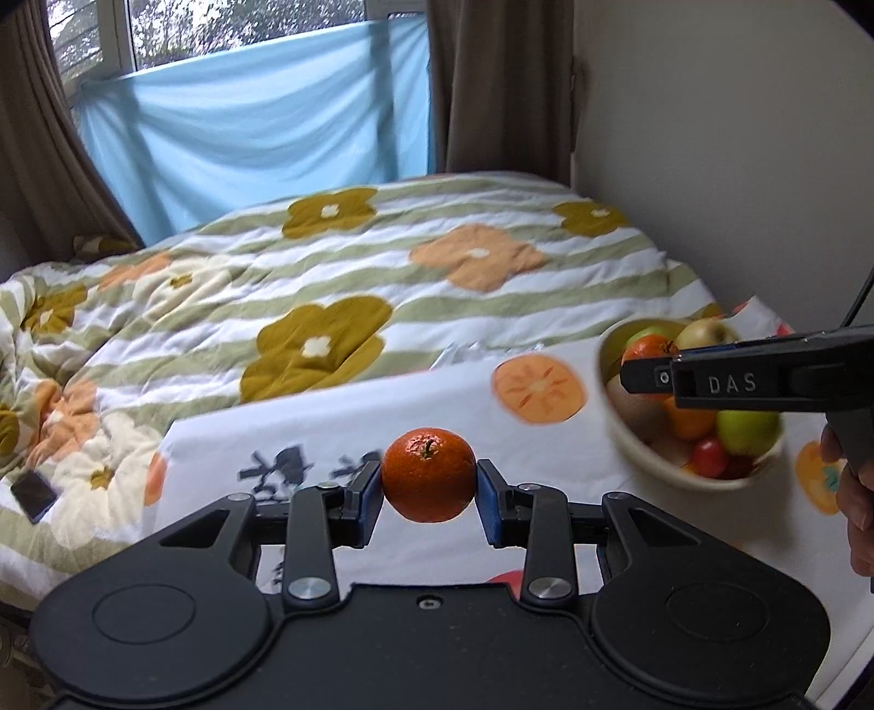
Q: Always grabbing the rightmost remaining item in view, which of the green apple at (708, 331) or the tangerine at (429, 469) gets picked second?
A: the tangerine
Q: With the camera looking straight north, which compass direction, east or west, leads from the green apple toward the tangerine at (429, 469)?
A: west
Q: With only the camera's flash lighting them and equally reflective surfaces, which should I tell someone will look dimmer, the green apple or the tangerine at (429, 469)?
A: the green apple
